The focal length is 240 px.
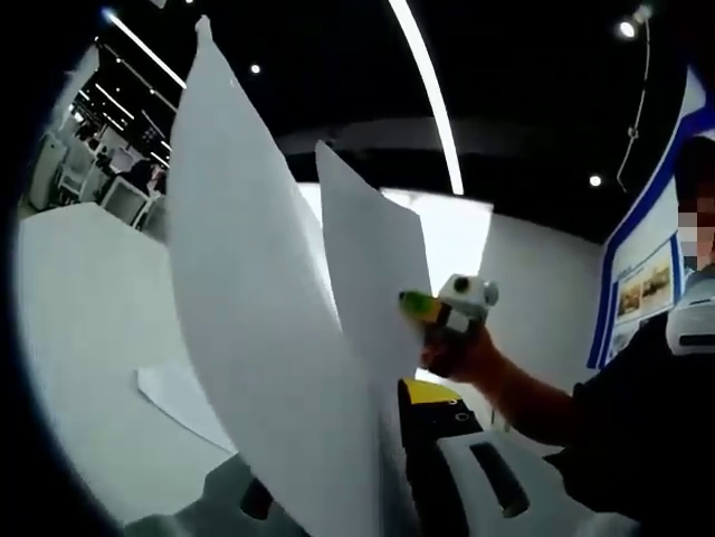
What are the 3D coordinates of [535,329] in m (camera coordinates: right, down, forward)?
(1.032, 0.384, 1.240)

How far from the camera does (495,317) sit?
4.498 feet

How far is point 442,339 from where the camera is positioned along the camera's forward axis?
0.288m

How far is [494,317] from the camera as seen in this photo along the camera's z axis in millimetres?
1372

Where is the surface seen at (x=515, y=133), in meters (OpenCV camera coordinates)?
(1.220, -1.189, 1.544)

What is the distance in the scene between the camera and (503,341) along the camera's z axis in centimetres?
126.3

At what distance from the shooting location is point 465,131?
175.4 centimetres

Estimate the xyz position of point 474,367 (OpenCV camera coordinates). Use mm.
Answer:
(140, 139, 297)

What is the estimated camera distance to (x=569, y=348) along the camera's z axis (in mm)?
1058

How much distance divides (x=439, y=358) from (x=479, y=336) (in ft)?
0.210

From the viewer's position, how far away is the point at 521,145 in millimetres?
1572

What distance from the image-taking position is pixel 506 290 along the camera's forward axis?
1459mm

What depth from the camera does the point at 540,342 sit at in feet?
3.851
